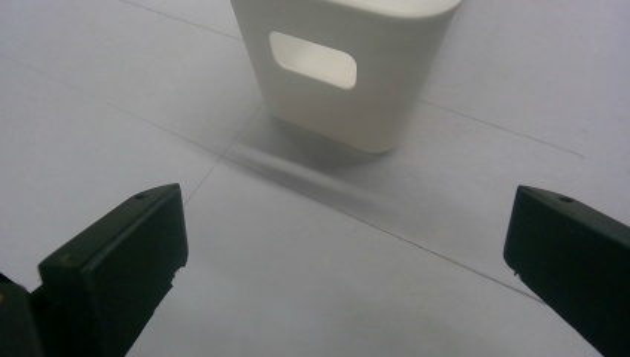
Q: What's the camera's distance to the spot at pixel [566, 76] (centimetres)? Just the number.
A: 21.5
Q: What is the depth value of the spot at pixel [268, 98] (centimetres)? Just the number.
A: 18.4
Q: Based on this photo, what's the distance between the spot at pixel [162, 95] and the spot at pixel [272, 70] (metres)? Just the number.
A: 0.105
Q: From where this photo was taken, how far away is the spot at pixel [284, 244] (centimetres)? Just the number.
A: 16.8
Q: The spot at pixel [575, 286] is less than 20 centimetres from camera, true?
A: yes
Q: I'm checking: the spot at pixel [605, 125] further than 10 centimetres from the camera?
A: yes
